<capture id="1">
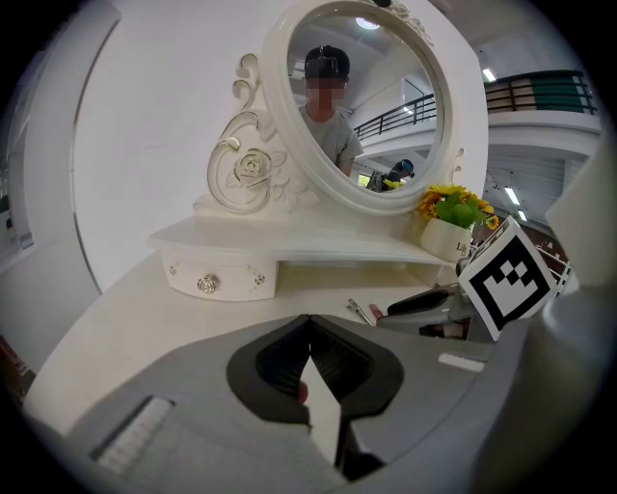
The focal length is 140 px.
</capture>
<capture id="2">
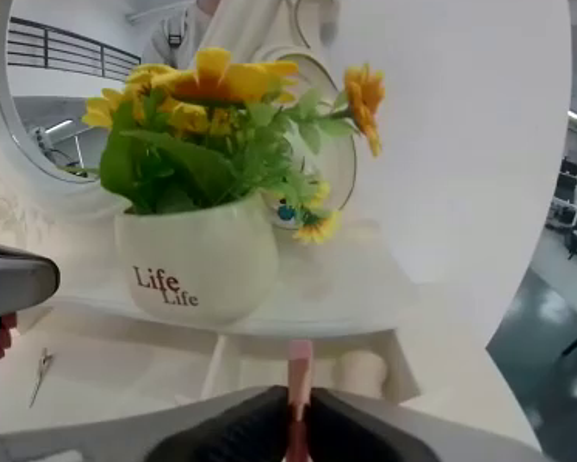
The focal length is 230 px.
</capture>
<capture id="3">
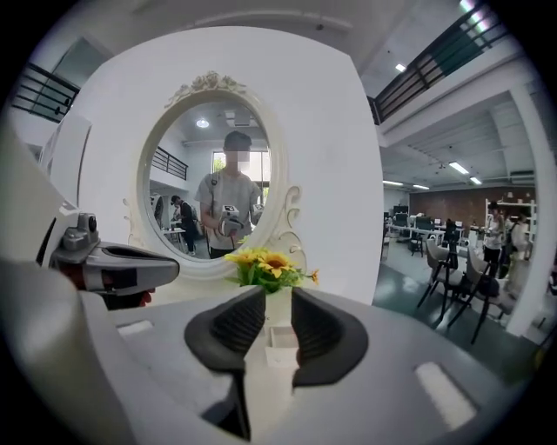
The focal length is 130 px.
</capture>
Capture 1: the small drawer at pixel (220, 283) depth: 17.3 centimeters
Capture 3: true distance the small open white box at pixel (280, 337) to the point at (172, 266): 31.2 centimeters
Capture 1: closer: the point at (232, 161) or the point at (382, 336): the point at (382, 336)
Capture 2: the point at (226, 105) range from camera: 11.7 centimeters
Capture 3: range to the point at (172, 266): 12.8 centimeters
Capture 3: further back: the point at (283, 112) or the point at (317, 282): the point at (283, 112)
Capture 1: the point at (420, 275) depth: 33.8 centimeters
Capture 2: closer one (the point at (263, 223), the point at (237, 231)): the point at (237, 231)
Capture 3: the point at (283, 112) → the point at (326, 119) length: 15.6 centimeters
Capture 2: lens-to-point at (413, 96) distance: 21.2 centimeters
